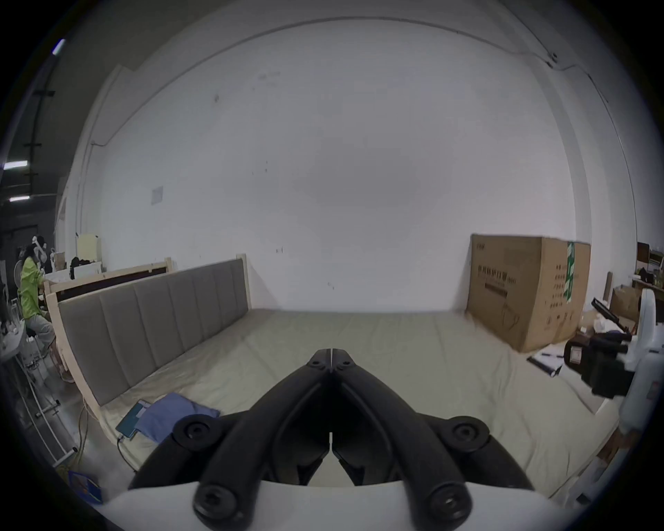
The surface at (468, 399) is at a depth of 40 cm.
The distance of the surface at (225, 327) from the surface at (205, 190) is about 106 cm.
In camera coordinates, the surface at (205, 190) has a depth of 126 cm.
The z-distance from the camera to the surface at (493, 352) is 59 cm.
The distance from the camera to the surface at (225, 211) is 126 cm.
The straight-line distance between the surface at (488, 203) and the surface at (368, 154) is 86 cm.
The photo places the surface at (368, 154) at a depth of 108 cm.
